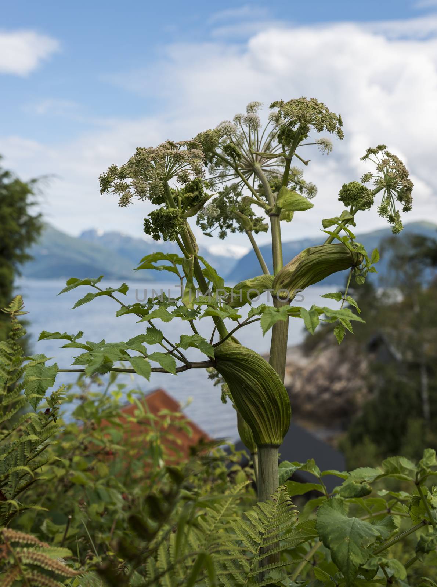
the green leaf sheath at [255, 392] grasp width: 7 centimetres
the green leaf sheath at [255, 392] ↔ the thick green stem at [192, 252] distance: 22 centimetres
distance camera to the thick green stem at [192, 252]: 98 centimetres
